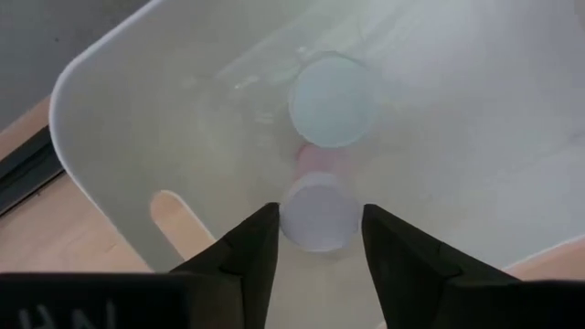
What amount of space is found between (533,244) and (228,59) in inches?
7.83

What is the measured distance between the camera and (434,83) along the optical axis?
14.6cm

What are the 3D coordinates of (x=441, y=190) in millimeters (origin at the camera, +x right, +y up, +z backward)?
(80, -13, -163)

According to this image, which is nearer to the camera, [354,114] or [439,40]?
[354,114]

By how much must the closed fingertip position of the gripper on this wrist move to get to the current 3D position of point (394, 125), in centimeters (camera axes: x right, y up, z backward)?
(4.1, 4.1, -4.4)

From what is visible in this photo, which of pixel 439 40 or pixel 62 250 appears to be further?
pixel 62 250

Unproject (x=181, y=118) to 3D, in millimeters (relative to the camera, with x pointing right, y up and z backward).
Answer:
(-59, 26, -154)

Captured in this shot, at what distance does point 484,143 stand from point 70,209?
0.241 m

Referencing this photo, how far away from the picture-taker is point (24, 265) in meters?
0.193

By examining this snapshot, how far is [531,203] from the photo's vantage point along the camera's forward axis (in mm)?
163

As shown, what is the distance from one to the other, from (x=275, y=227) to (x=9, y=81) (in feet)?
0.571

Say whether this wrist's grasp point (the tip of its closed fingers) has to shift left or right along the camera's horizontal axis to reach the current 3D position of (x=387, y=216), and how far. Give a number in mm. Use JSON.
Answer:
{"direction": "right", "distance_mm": 19}

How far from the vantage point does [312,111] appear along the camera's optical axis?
0.088 meters

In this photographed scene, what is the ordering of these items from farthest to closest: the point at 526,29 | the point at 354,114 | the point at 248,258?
the point at 526,29
the point at 354,114
the point at 248,258

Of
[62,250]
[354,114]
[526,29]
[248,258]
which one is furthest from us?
[62,250]

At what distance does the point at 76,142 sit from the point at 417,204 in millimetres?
157

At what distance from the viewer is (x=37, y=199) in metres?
0.178

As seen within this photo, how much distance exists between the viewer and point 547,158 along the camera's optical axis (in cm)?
15.5

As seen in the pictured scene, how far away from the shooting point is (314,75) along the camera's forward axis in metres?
0.085

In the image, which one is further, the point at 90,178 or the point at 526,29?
the point at 526,29

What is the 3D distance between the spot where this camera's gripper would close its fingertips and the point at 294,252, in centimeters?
7.8

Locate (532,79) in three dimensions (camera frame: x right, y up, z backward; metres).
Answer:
(0.116, 0.043, -0.143)

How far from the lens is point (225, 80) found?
150 millimetres

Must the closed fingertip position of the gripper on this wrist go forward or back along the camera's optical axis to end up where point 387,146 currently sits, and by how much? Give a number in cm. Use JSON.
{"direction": "forward", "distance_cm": 4.8}

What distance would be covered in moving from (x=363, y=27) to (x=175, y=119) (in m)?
0.103

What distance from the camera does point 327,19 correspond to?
140mm

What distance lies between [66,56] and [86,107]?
0.340 ft
